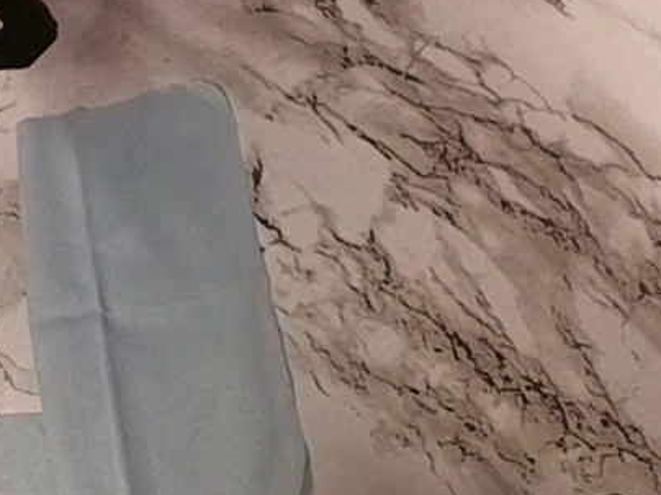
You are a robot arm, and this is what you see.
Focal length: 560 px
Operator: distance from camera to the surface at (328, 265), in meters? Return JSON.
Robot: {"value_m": 0.160}
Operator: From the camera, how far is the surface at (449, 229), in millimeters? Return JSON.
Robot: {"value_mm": 166}
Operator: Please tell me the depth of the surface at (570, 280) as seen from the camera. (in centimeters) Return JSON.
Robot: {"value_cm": 16.4}
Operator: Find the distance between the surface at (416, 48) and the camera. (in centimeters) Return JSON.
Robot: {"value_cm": 18.4}
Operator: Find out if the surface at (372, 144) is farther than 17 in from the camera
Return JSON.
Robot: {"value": false}
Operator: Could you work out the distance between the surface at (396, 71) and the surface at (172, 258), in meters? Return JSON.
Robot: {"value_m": 0.094}
